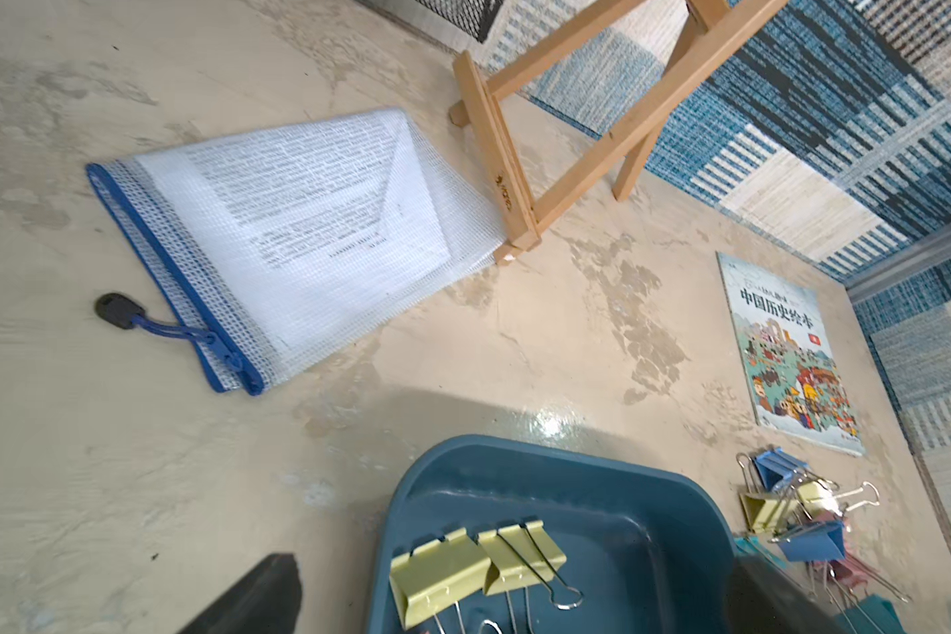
how much to move the arm left or right and up or down so it lines up with the yellow clip at <434, 576>
[a] left 46 mm, up 138 mm [b] left 46 mm, down 138 mm [c] right 46 mm, up 138 mm [d] right 46 mm, down 138 mm

b

How far ahead of the fingertips is the yellow clip at <434, 576>, measured along the gripper's pointing direction?
[a] 331 mm [b] 96 mm [c] 179 mm [d] 614 mm

b

